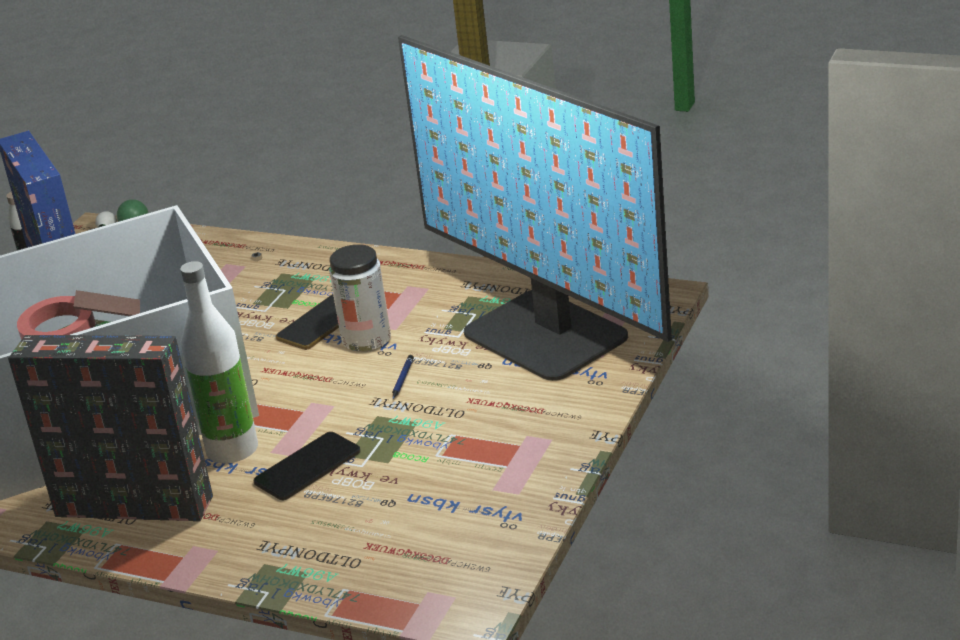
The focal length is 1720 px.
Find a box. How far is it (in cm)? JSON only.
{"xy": [112, 426], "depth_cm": 226.5}
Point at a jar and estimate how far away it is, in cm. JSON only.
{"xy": [359, 298], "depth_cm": 259.5}
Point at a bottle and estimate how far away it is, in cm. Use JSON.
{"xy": [215, 375], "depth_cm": 236.1}
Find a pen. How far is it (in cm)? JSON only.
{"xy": [402, 376], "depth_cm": 256.4}
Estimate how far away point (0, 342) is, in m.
2.634
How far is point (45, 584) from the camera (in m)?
3.425
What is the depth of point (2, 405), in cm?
235.5
